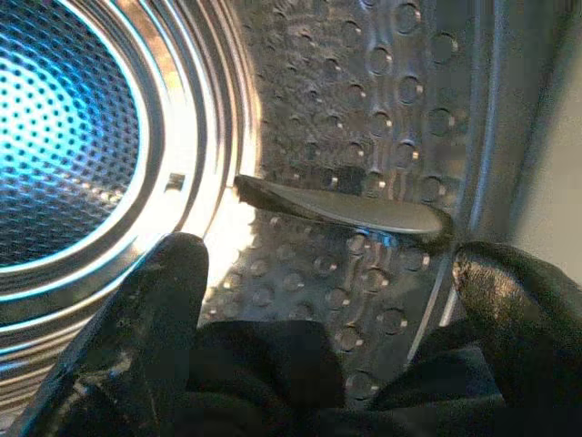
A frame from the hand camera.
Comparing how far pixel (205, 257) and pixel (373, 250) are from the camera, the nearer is pixel (205, 257).
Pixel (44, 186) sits 0.45 m from the camera.
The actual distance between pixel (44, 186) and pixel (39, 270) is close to 0.10 m.
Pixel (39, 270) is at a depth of 0.45 m.
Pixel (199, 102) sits 0.50 m from the camera.
